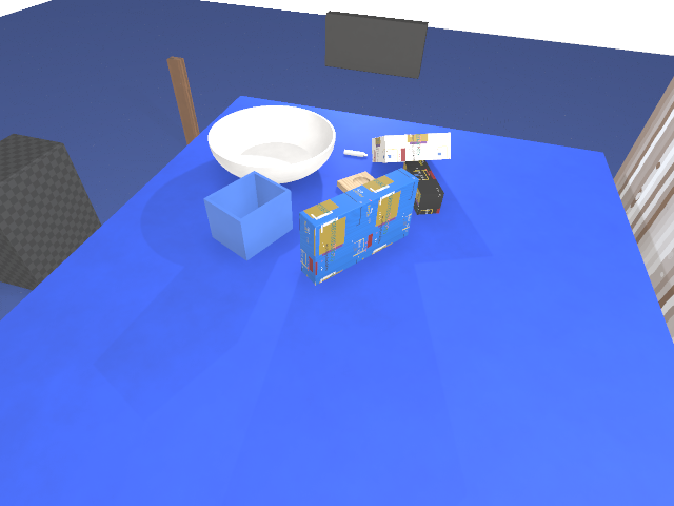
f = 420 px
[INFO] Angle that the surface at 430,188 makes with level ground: 1°
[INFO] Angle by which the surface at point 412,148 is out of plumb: 31°
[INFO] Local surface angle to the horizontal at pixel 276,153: 0°
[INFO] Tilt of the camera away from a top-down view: 46°
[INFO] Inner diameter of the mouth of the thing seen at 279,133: 8.8 inches
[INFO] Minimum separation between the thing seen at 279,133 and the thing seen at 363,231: 5.9 inches
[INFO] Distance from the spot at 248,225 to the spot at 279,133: 13.6 inches
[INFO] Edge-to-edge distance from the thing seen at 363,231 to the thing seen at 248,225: 2.9 inches
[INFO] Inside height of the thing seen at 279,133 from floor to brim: 2.3 inches
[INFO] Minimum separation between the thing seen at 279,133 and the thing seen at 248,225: 0.9 inches
